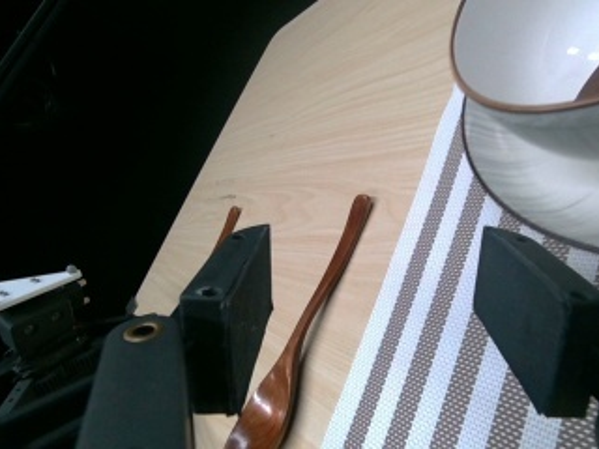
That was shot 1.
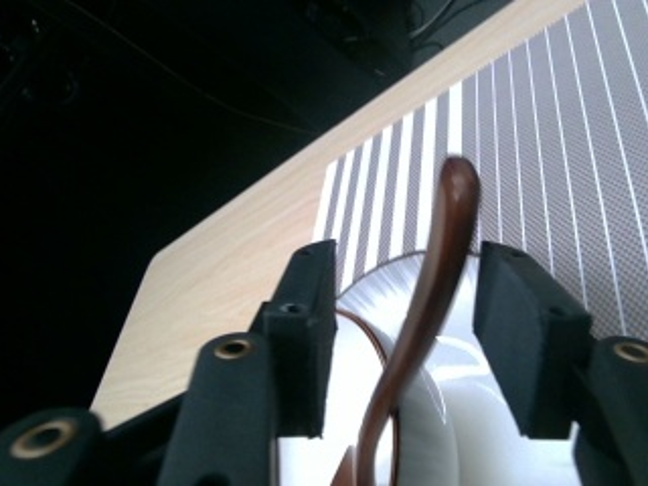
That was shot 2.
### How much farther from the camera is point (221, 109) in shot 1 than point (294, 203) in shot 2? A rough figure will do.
84cm

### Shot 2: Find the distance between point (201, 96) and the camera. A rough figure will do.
147cm

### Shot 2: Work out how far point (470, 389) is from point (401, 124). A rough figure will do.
22cm

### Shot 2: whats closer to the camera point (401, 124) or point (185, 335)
Point (401, 124)

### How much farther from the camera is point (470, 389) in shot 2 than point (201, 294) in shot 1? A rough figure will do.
12cm

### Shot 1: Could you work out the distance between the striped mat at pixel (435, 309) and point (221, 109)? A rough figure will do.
119cm

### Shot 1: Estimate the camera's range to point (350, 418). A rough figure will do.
20cm

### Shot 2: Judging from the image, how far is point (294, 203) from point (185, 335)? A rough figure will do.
20cm

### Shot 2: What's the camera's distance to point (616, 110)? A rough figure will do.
20cm

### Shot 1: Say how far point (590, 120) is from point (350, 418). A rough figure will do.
17cm

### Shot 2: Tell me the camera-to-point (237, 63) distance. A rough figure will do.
144cm

